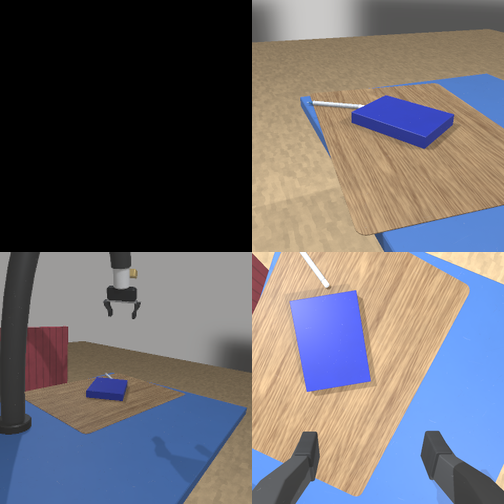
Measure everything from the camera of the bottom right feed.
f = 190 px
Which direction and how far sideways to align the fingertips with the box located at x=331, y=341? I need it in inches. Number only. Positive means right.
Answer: -2.4
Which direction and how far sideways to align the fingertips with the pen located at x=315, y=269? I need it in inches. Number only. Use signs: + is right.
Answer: -3.6
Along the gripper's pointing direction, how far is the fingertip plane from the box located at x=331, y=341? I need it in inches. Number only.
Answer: 11.1
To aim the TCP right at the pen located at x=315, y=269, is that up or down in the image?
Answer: up
